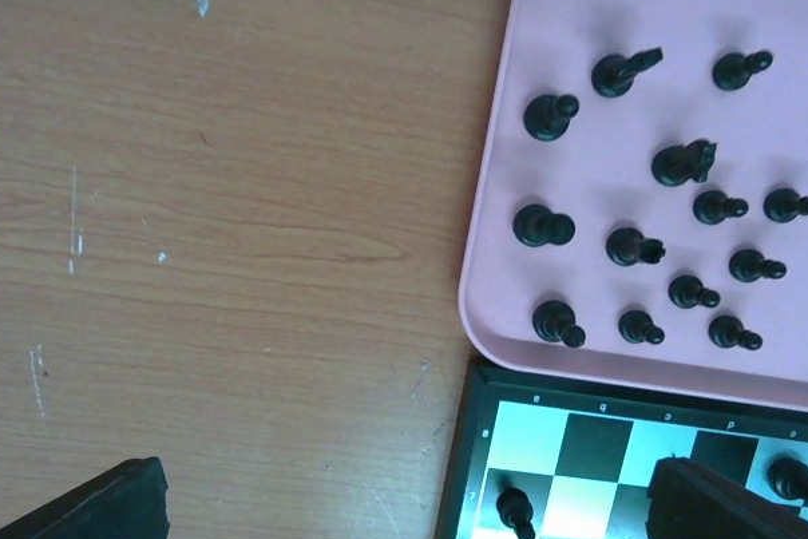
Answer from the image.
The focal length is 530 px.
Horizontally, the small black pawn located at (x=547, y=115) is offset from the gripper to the right.
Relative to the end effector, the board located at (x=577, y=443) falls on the right.
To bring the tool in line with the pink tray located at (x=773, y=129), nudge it right.
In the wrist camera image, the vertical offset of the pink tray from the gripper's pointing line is 4.4 cm up.
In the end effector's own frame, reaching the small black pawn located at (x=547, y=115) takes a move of 5.8 cm right, 5.1 cm up and 15.6 cm forward.
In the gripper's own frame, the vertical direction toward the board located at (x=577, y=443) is down.
